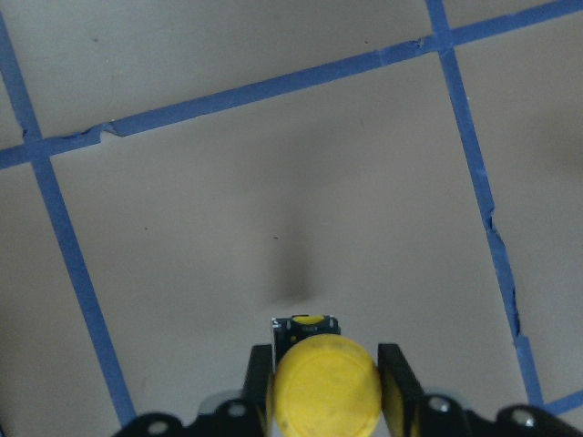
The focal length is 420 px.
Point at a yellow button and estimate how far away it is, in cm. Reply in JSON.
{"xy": [326, 387], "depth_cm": 14.0}
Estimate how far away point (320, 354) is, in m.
0.142
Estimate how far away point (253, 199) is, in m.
0.244
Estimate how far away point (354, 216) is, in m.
0.250
